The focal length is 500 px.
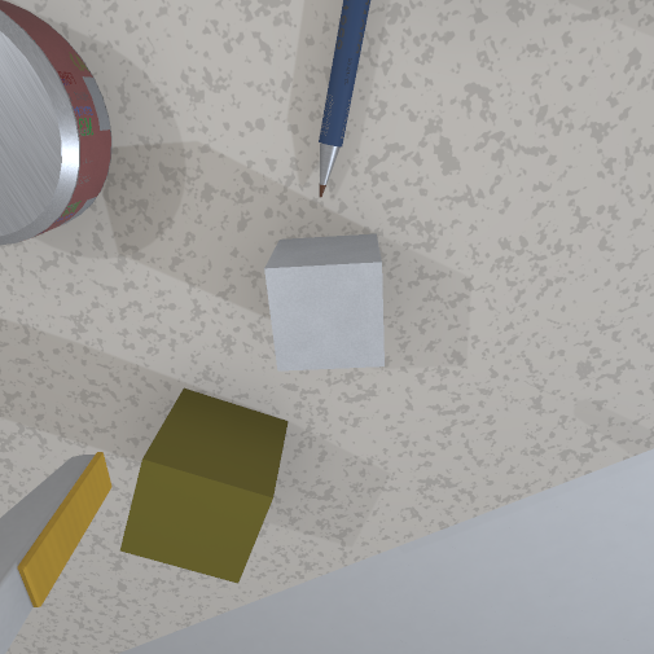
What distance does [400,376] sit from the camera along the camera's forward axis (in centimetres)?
24.6

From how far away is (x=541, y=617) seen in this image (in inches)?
63.73

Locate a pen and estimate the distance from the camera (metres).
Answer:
[343,70], 0.184 metres

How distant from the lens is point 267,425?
250 millimetres

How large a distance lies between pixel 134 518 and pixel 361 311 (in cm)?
13.5

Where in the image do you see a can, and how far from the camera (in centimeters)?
[29, 126], 17.2 centimeters

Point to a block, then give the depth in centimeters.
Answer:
(327, 302), 18.6 centimeters

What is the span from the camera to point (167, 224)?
220 millimetres

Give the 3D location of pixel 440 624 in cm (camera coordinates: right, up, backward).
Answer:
(38.4, -100.3, -165.5)

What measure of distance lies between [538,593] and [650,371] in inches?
65.32

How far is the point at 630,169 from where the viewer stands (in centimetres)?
20.2

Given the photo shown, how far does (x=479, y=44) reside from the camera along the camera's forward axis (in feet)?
0.614

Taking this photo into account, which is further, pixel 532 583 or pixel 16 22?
pixel 532 583

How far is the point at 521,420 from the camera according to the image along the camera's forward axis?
25.3 centimetres

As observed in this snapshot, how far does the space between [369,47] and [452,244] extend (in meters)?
0.084

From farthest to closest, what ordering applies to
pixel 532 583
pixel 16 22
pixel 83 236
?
pixel 532 583 → pixel 83 236 → pixel 16 22

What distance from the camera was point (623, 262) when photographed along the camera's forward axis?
21.8 cm

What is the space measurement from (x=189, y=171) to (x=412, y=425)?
0.529ft

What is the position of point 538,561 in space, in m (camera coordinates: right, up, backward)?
(0.651, -0.723, -1.517)
